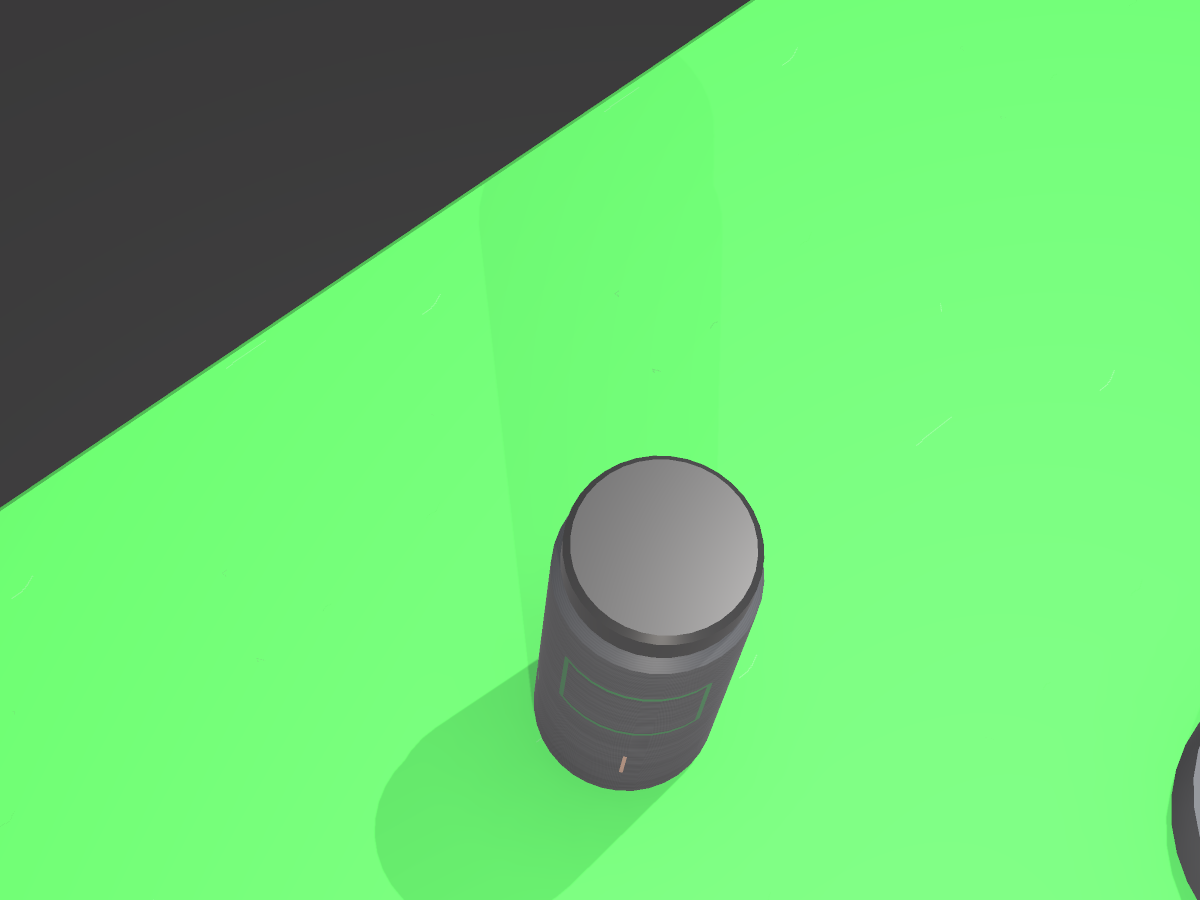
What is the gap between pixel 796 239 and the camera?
0.815 m

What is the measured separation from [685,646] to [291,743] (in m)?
0.186

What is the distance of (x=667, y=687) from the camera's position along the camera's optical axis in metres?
0.620

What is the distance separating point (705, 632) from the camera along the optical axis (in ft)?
1.947

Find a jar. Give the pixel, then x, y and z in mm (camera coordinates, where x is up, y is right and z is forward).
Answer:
(645,620), at (-46, 12, 593)

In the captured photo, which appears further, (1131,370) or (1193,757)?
(1131,370)

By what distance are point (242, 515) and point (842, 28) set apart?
0.982 ft

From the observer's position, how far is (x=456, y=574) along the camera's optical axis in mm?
755

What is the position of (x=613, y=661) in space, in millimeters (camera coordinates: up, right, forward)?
(-58, 4, 608)

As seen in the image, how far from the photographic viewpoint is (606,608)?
59.3cm

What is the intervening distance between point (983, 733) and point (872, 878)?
0.209ft

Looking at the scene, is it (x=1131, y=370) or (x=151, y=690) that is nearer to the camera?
(x=151, y=690)

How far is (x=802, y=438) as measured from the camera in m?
0.783

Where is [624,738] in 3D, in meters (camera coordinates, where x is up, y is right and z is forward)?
(-0.087, 0.007, 0.668)

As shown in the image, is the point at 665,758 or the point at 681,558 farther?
the point at 665,758

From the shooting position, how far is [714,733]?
2.422 feet

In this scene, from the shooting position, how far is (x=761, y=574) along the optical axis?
0.602m
